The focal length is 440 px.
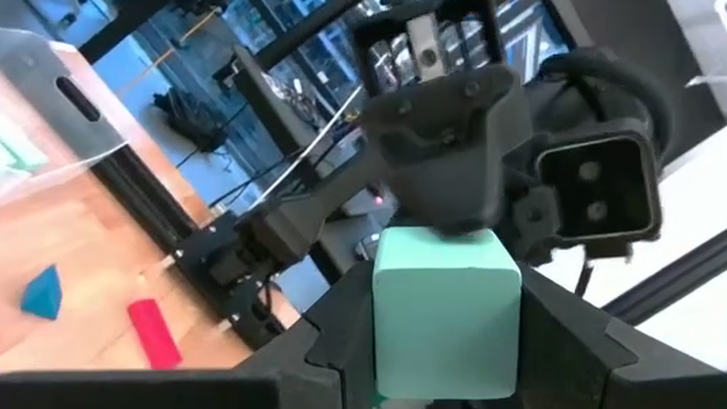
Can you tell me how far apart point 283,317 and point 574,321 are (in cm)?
68.3

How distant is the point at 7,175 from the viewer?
0.432m

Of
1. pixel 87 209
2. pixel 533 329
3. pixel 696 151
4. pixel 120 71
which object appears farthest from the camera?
pixel 696 151

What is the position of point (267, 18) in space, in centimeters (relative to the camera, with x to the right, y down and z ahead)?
(-67.9, -132.3, 316.0)

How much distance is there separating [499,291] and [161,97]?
317.5cm

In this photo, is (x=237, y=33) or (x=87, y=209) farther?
(x=237, y=33)

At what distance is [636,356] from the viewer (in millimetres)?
59

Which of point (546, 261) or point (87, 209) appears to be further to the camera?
point (87, 209)

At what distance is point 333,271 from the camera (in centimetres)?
95.0

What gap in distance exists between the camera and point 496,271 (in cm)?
8.5

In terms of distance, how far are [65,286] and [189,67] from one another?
3.014m

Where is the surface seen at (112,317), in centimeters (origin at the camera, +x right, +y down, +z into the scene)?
(-25.0, 11.3, 45.4)

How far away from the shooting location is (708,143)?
3.169 meters

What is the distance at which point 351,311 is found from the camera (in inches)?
3.01

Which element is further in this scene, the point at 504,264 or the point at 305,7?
the point at 305,7

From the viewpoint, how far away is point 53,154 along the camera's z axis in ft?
1.681

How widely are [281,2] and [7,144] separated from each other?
10.024ft

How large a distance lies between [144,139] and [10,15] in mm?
2243

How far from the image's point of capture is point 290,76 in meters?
1.218

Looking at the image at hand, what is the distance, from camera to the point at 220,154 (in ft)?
10.353

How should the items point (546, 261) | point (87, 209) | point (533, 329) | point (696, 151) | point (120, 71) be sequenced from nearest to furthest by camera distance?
point (533, 329)
point (546, 261)
point (87, 209)
point (120, 71)
point (696, 151)

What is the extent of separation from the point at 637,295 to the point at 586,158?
473 mm

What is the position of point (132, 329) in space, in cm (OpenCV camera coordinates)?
(-23.6, 12.9, 46.5)
